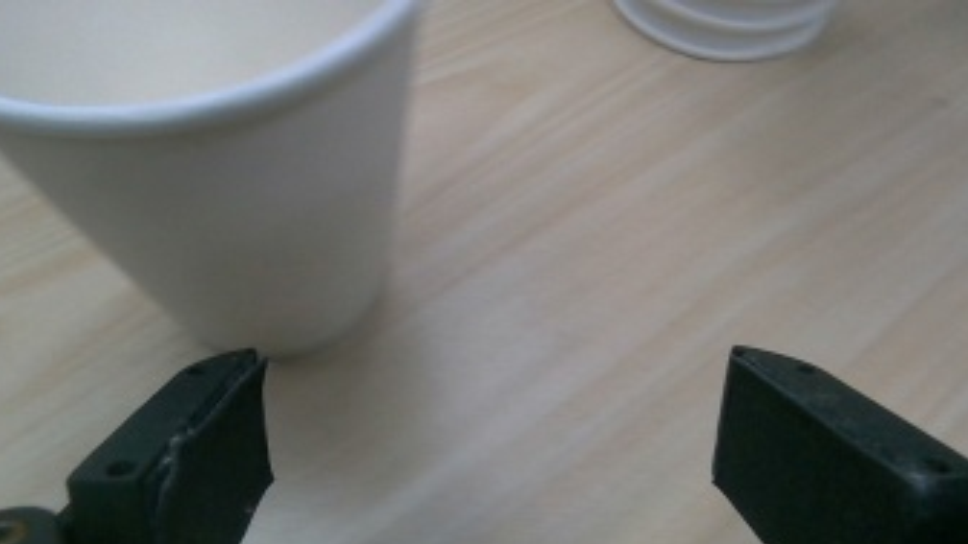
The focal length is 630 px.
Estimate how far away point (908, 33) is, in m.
0.239
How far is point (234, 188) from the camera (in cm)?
9.2
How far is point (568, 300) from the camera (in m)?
0.178
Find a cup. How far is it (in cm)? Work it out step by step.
Location: (718, 30)
Edge pixels: (641, 30), (819, 30)
Span in the image = 819 − 641 = 178 px
Physical span ≈ 6.5 cm
Depth = focal length × physical span ÷ span in the image = 630 × 6.5 ÷ 178 = 23.0 cm
